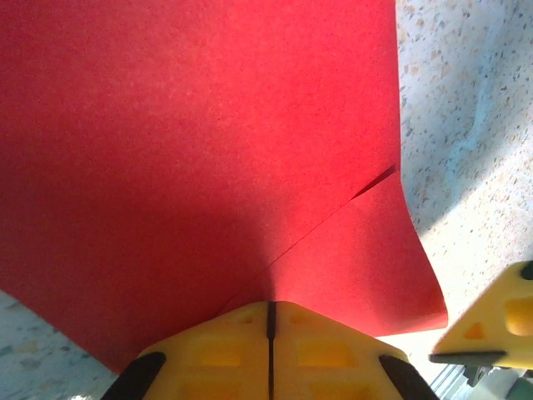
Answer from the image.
**How far must the arm move sideways so the gripper is aligned with the sheet seen at (208, 124)?**
left: 1.2 cm

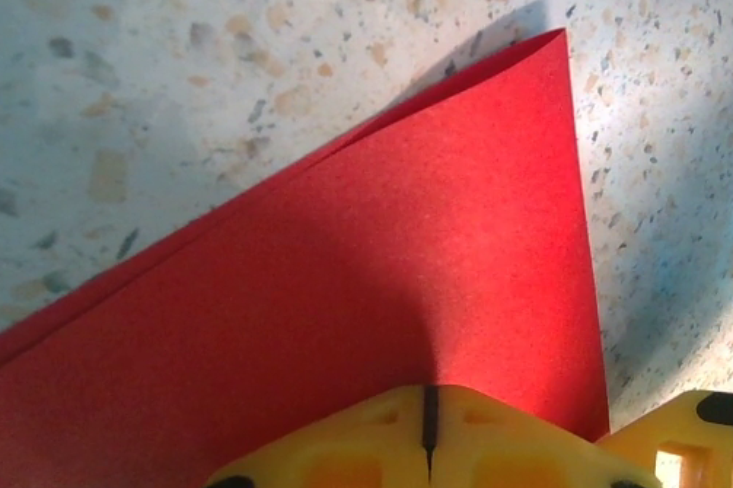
**How far must the arm move sideways so the gripper is aligned with the red paper seen at (335, 283)?**
left: 1.2 cm

